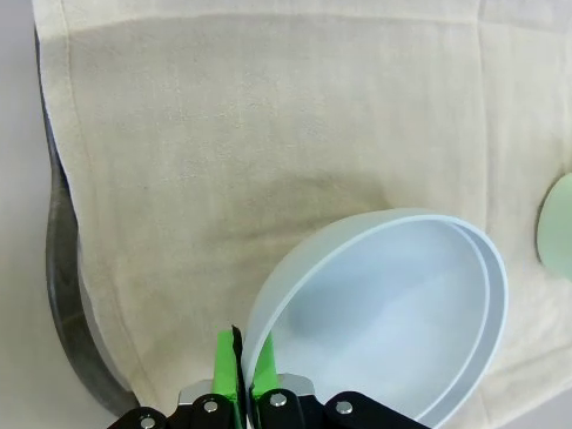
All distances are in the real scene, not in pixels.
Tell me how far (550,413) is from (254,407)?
0.36 m

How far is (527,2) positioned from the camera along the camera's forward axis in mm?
187

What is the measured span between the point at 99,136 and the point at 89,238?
3.8cm

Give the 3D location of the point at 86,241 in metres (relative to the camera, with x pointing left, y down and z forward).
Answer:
(0.074, 0.010, 0.147)

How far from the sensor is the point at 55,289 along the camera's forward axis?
5.45 inches

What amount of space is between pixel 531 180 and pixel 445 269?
112 millimetres

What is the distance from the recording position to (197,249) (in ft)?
0.56

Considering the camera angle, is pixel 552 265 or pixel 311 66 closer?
pixel 311 66

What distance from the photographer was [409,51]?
180 millimetres

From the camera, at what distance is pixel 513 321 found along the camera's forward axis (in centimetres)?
24.6

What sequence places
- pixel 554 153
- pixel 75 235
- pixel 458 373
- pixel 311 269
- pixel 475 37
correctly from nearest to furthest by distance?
1. pixel 311 269
2. pixel 75 235
3. pixel 458 373
4. pixel 475 37
5. pixel 554 153

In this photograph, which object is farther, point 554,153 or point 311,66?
point 554,153

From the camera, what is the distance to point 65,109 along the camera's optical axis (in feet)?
0.43

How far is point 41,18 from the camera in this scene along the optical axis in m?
0.12

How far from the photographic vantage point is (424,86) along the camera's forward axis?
187mm

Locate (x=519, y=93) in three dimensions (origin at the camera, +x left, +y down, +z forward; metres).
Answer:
(-0.130, -0.066, 0.205)

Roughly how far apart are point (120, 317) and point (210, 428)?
0.09m

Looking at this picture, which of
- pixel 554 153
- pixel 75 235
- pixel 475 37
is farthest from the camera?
pixel 554 153

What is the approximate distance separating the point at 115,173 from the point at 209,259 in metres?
0.05

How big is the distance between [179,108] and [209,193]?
0.118ft

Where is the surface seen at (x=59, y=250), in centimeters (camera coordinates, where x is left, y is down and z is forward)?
(8.2, 1.3, 13.9)

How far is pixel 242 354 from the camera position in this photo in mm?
126

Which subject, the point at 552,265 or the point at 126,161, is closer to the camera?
the point at 126,161
